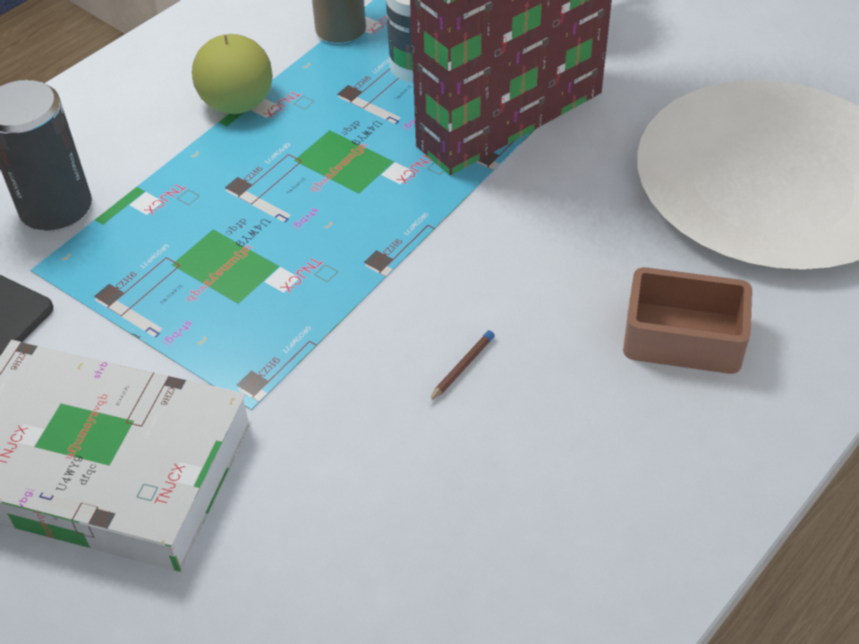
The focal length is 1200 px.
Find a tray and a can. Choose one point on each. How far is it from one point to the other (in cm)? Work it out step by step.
Tray: pixel (689, 311), depth ≈ 98.6 cm
Can: pixel (40, 157), depth ≈ 100.1 cm
Difference in the image plane ≈ 55.2 cm
Depth difference = 100.1 − 98.6 = 1.5 cm
Total distance = √(difference in the image plane² + depth difference²) = √(55.2² + 1.5²) = 55.2 cm
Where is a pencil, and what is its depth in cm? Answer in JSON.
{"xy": [463, 364], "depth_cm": 95.0}
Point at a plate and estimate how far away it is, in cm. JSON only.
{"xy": [759, 172], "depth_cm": 109.1}
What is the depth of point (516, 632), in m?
0.81
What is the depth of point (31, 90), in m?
1.00
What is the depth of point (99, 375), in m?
0.92
